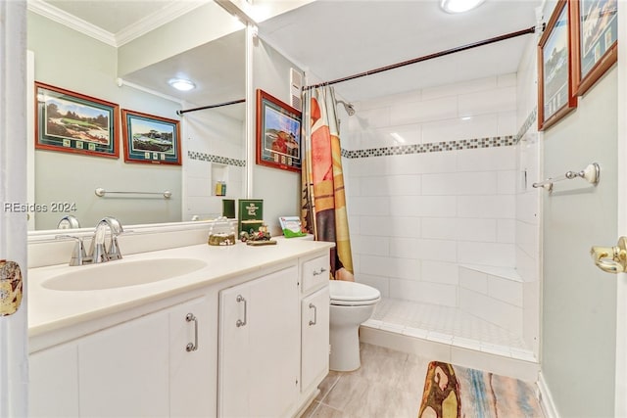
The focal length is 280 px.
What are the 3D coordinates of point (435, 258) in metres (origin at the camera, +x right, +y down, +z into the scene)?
(1.19, 0.49, 2.71)

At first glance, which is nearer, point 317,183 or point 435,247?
point 317,183

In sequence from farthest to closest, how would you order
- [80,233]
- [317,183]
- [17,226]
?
[317,183] > [80,233] > [17,226]

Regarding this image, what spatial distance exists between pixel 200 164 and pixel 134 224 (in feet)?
1.53

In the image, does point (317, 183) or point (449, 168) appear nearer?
point (317, 183)

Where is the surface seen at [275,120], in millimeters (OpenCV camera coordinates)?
(-267, -623, 1960)

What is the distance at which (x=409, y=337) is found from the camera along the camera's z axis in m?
1.96

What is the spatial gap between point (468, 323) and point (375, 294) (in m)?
1.05

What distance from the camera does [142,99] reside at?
1.28 m

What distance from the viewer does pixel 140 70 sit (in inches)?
50.0

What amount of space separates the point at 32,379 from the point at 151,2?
157cm

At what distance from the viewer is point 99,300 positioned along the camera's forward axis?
0.65m

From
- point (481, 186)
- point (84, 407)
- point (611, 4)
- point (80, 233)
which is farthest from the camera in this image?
point (481, 186)

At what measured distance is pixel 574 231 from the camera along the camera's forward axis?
1.12 metres

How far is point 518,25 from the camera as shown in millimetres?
1814

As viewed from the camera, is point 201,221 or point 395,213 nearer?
point 201,221

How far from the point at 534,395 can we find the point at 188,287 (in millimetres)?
1931

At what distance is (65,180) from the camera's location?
1014 mm

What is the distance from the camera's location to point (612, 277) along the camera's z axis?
83 centimetres

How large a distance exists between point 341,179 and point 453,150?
4.08ft

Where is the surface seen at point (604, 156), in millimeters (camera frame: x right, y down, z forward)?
(917, -166, 872)

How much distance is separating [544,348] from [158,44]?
103 inches

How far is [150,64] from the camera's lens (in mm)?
1315
